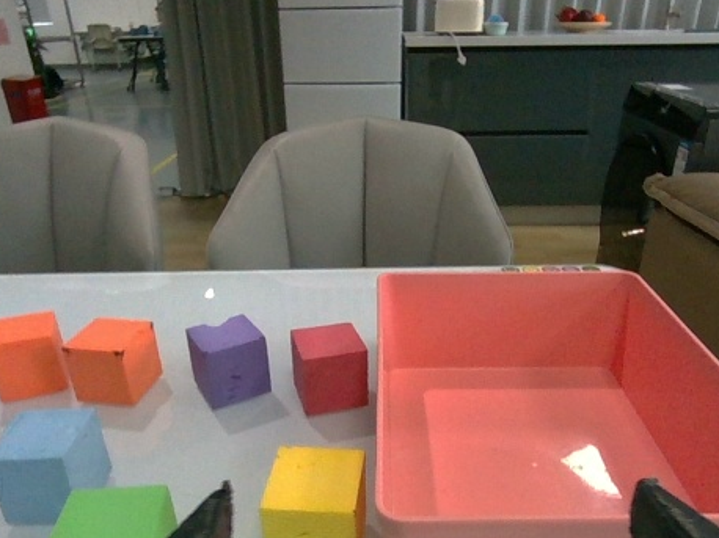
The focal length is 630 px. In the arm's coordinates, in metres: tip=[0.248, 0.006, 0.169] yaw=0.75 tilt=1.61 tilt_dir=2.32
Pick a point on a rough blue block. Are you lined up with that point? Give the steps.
Rough blue block: at (51, 452)
Going straight down, the gripper lands: below the picture
Gap right in the picture: about -0.228 m
Gap up in the picture: about 0.272 m
Picture right, in the arm's axes = (cos(yaw), sin(yaw)) = (cos(0.75), sin(0.75)) = (0.732, 0.682)
Picture up, in the arm's axes = (-sin(yaw), cos(yaw)) = (-0.682, 0.732)
Move = gap right * picture right + gap up * picture up = -0.228 * (0.732, 0.682) + 0.272 * (-0.682, 0.732) = (-0.352, 0.044) m
Goal = tip + move = (0.248, 0.006) + (-0.352, 0.044) = (-0.104, 0.050) m
Length of the move = sqrt((-0.352)^2 + 0.044^2) = 0.355 m
Lined up (within 0.02 m)? 0.355 >= 0.02, so no
